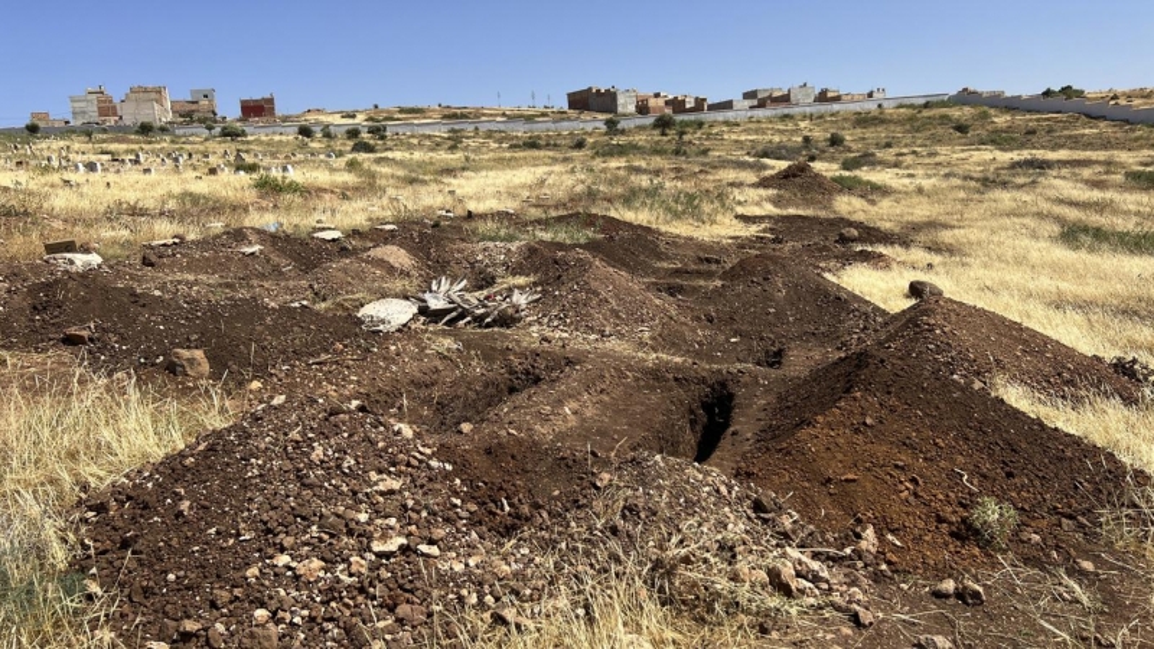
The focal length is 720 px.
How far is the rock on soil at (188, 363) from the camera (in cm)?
540.2
